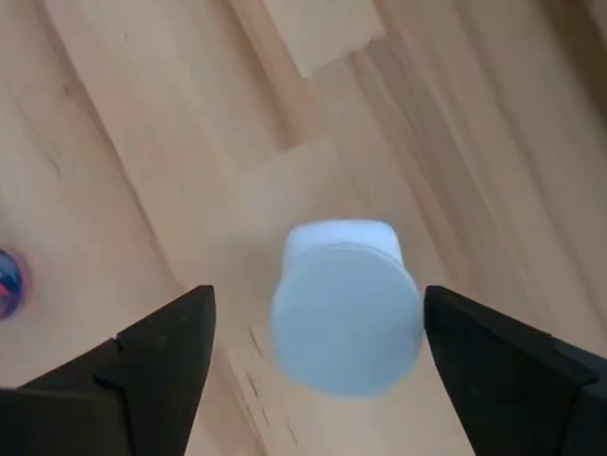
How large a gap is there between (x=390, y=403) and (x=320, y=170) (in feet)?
0.366

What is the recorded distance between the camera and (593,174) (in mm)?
180

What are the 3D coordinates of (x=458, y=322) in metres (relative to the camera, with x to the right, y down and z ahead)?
(0.033, 0.020, 0.091)

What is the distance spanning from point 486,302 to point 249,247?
0.109 metres

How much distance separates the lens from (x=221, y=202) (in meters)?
0.192

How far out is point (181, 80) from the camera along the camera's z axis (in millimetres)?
191

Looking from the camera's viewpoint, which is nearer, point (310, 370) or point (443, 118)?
point (310, 370)

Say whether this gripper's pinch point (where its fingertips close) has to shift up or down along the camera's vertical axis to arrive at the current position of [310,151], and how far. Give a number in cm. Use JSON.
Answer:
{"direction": "up", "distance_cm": 5.4}

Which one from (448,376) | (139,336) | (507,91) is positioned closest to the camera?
(139,336)

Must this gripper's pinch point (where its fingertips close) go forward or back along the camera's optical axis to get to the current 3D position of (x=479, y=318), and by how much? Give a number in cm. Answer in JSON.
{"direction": "back", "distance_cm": 2.4}

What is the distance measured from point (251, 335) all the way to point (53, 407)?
0.154 metres

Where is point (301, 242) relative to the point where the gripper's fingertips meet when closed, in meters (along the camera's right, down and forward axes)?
(-0.006, -0.014, 0.020)

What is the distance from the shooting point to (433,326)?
103 mm

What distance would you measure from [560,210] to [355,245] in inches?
4.93

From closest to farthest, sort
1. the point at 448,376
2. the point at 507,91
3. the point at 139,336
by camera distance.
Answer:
the point at 139,336 < the point at 448,376 < the point at 507,91

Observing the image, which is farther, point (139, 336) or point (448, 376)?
point (448, 376)

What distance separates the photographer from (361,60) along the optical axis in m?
0.185

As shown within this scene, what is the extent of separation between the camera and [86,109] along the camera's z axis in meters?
0.194

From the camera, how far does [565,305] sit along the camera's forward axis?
0.184 m

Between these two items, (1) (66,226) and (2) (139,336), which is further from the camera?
(1) (66,226)

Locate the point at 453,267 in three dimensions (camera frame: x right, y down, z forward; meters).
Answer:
(0.066, 0.018, 0.186)

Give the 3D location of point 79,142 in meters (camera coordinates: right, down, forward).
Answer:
(-0.109, -0.042, 0.195)

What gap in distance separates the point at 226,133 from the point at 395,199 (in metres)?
0.083

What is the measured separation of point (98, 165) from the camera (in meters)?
0.195

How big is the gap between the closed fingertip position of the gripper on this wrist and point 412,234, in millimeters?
90

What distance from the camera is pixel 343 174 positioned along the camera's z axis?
7.39 inches

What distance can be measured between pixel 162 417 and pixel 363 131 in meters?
0.147
